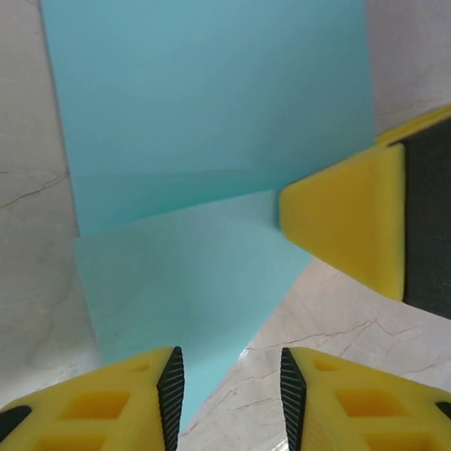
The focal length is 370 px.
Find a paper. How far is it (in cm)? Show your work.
Pixel: (194, 277)
Endpoints: (98, 341), (291, 284)
Size in the image = √((291 − 98)² + (341 − 284)²) = 201 px
Real size ≈ 7.8 cm
Depth = focal length × real size ÷ size in the image = 370 × 7.8 ÷ 201 = 14.4 cm
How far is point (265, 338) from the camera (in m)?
0.15
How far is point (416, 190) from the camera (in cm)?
7.6
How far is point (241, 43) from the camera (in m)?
0.14
